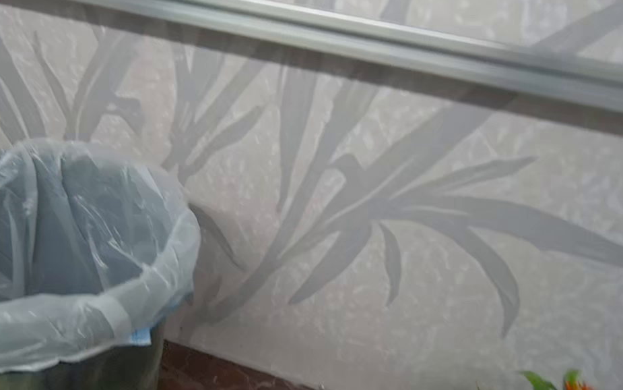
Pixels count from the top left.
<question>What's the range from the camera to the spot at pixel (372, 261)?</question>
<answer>About 536 mm.</answer>
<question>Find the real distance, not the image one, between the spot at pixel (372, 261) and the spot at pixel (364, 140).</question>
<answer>About 130 mm.</answer>
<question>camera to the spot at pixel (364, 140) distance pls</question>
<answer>About 495 mm.</answer>
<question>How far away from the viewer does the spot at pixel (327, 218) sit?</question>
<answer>About 526 mm.</answer>
